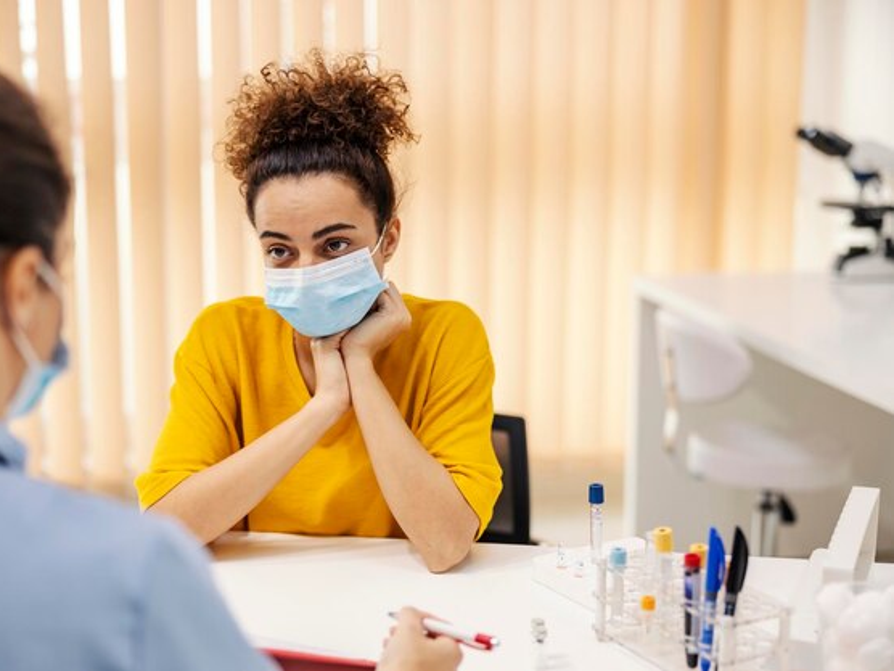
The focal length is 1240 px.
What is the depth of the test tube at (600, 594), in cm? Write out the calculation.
Opposite edges: (602, 557), (599, 640)
Actual size ≈ 8.9 cm
Apparent size = √((602 - 599)² + (640 - 557)²) = 83 px
Depth = focal length · actual size / apparent size = 1240 · 8.9 / 83 = 133.0 cm
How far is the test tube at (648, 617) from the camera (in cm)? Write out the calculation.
Opposite edges: (647, 593), (647, 641)
Actual size ≈ 5.0 cm
Apparent size = 641 - 593 = 48 px
Depth = focal length · actual size / apparent size = 1240 · 5.0 / 48 = 129.2 cm
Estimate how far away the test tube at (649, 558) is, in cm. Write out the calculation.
Opposite edges: (652, 530), (647, 593)
Actual size ≈ 7.0 cm
Apparent size = √((652 - 647)² + (593 - 530)²) = 63 px
Depth = focal length · actual size / apparent size = 1240 · 7.0 / 63 = 137.8 cm
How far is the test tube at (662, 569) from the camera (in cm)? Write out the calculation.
Opposite edges: (662, 526), (664, 623)
Actual size ≈ 10.2 cm
Apparent size = √((664 - 662)² + (623 - 526)²) = 97 px
Depth = focal length · actual size / apparent size = 1240 · 10.2 / 97 = 130.4 cm
